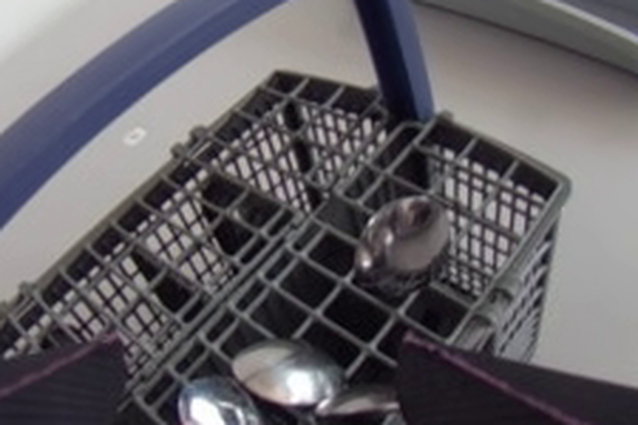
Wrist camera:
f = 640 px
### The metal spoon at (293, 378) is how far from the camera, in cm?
16 cm

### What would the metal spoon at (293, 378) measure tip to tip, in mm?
29 mm

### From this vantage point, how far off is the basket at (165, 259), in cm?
24 cm

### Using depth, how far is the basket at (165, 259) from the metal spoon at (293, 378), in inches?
4 in

